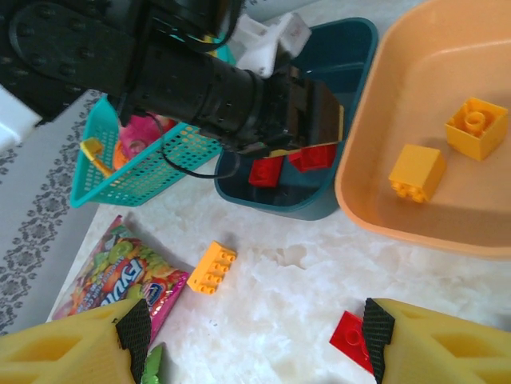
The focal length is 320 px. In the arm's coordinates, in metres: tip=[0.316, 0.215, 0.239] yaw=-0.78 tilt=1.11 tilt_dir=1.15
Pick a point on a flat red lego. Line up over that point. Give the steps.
Flat red lego: at (349, 336)
Going straight down, the gripper lands at: (420, 356)
Gap right in the image: about -0.049 m
Gap up in the image: about 0.017 m
Image right, in the arm's axes = (cos(yaw), sin(yaw)) = (cos(-0.78), sin(-0.78)) = (0.711, -0.703)
Image up, in the arm's axes = (-sin(yaw), cos(yaw)) = (0.703, 0.711)
Move = gap right * image right + gap up * image up = -0.049 * (0.711, -0.703) + 0.017 * (0.703, 0.711) = (-0.023, 0.047) m
New position = tip + move = (0.316, 0.215) + (-0.023, 0.047) = (0.293, 0.262) m
Length of the move = sqrt((-0.023)^2 + 0.047^2) = 0.052 m
Lined up before the move (within 0.02 m)? 0.052 >= 0.02, so no
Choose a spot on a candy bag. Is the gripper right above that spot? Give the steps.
Candy bag: at (128, 276)
Going straight down, the gripper lands at: (420, 356)
Gap right in the image: about -0.351 m
Gap up in the image: about 0.117 m
Image right, in the arm's axes = (cos(yaw), sin(yaw)) = (cos(-0.78), sin(-0.78)) = (0.711, -0.703)
Image up, in the arm's axes = (-sin(yaw), cos(yaw)) = (0.703, 0.711)
Move = gap right * image right + gap up * image up = -0.351 * (0.711, -0.703) + 0.117 * (0.703, 0.711) = (-0.167, 0.330) m
New position = tip + move = (0.316, 0.215) + (-0.167, 0.330) = (0.149, 0.545) m
Length of the move = sqrt((-0.167)^2 + 0.330^2) = 0.370 m
Lined up (within 0.02 m)? 0.370 >= 0.02, so no
